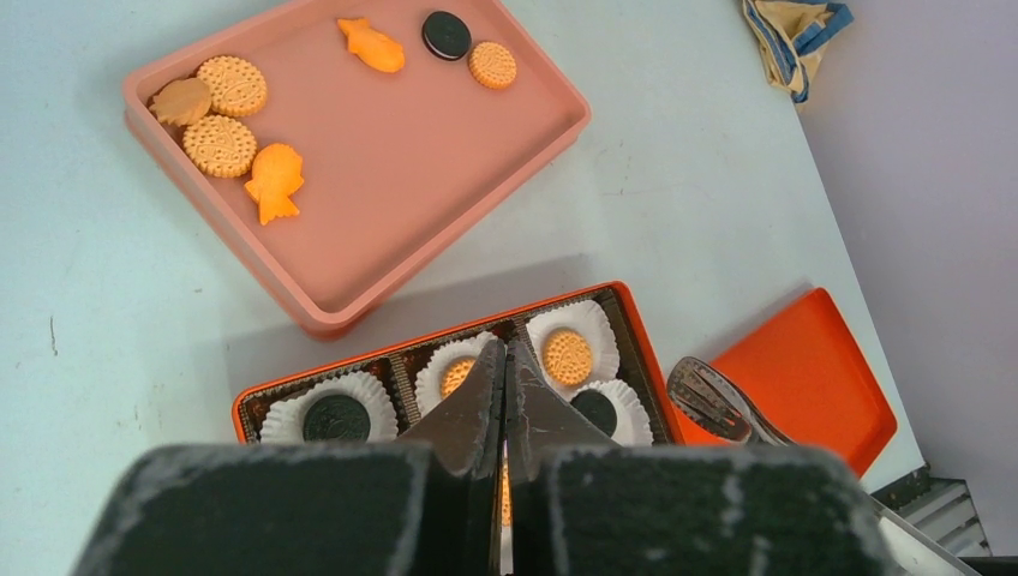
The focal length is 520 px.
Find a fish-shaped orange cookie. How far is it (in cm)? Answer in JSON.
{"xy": [277, 179], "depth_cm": 37.7}
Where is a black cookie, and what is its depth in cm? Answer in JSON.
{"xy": [443, 33], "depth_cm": 48.0}
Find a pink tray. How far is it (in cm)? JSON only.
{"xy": [421, 144], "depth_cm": 45.7}
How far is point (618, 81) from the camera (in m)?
0.603
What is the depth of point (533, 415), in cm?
9.0
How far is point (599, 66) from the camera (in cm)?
59.4
